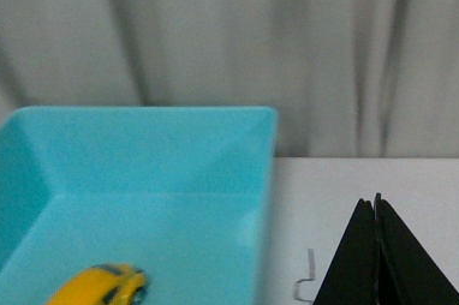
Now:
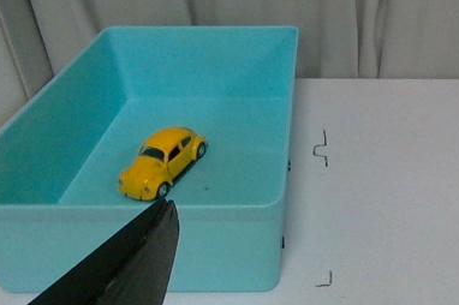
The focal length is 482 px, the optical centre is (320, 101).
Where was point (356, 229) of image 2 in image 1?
hidden
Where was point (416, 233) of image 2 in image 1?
hidden
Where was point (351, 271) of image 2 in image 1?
out of view
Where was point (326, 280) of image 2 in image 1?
out of view
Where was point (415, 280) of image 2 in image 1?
out of view
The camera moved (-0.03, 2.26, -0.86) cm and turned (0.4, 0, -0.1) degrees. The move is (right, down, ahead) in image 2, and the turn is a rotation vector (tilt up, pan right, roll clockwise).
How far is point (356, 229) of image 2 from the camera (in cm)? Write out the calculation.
In image 1: hidden, so can't triangulate
Depth by eye ≈ 44.2 cm
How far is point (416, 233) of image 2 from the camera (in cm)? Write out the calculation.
In image 1: hidden, so can't triangulate
Depth by eye ≈ 43.9 cm
